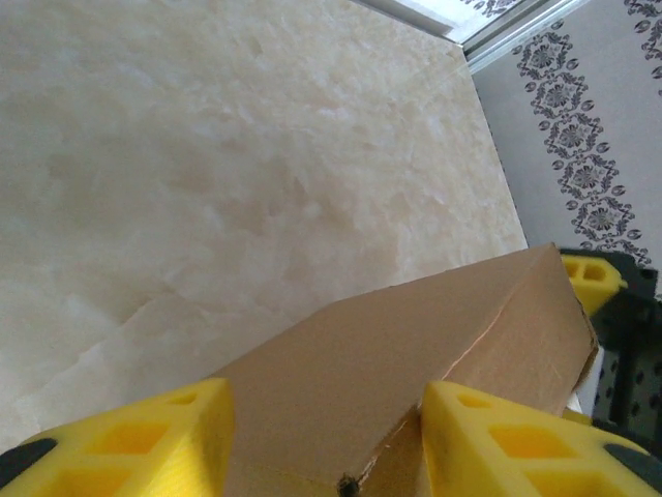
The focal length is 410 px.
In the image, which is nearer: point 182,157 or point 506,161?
point 182,157

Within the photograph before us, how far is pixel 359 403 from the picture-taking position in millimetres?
104

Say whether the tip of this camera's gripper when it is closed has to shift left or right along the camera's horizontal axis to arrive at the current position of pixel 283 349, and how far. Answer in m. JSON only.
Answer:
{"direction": "left", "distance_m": 0.021}

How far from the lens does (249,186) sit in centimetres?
26.7

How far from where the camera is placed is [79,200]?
19.8cm

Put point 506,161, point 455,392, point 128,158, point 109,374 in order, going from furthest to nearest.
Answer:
point 506,161 → point 128,158 → point 109,374 → point 455,392

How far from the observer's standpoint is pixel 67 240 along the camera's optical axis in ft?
0.624

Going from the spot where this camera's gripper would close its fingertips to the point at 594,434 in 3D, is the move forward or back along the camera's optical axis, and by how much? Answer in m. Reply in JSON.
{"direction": "back", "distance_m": 0.027}

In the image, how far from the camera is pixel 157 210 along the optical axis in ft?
0.730

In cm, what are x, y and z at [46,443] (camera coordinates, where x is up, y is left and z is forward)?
(-3.0, 4.4, 6.3)

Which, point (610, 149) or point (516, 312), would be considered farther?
point (610, 149)

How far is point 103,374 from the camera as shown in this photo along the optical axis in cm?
18.6

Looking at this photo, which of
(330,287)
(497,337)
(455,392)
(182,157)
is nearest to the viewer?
(455,392)

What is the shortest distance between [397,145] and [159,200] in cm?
24.5

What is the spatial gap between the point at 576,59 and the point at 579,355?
528 millimetres

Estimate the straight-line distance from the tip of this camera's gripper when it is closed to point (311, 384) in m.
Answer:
0.042

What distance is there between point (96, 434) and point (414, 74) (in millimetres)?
470

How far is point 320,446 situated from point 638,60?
0.618 metres

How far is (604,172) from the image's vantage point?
0.527 metres

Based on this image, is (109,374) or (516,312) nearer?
(516,312)

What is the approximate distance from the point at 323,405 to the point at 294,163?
215 millimetres

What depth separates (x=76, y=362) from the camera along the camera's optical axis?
0.591ft

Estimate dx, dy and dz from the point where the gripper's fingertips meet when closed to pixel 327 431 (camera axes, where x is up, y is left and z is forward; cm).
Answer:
(-0.8, 0.0, 0.2)

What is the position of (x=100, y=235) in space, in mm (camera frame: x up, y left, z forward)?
(8, 111, 200)

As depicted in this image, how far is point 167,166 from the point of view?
0.232 m

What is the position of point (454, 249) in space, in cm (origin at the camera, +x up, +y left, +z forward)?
(0.3, -13.2, 41.2)

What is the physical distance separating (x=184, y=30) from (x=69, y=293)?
7.26 inches
